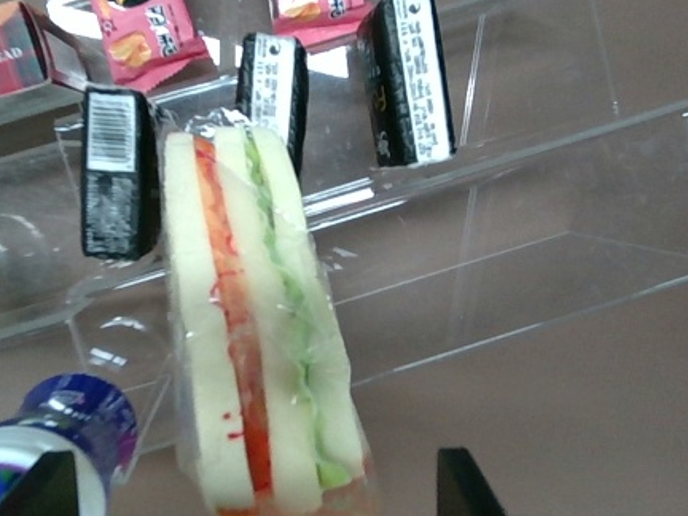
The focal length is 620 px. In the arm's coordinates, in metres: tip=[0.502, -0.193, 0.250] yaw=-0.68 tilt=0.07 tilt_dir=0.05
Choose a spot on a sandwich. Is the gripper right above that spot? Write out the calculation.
Sandwich: at (254, 324)
Where the gripper would land: (264, 432)
Error right in the picture ~ -0.002 m
Error up in the picture ~ 0.025 m
Picture right, in the arm's axes = (cos(yaw), sin(yaw)) = (cos(-0.68), sin(-0.68)) = (0.778, -0.629)
Picture up, in the arm's axes = (-sin(yaw), cos(yaw)) = (0.629, 0.778)
Move = error right * picture right + error up * picture up = -0.002 * (0.778, -0.629) + 0.025 * (0.629, 0.778) = (0.014, 0.021) m
Goal = tip + move = (0.502, -0.193) + (0.014, 0.021) = (0.516, -0.172) m
Length of the move = sqrt(0.014**2 + 0.021**2) = 0.025 m
Lined up (within 0.02 m)? 0.025 >= 0.02, so no
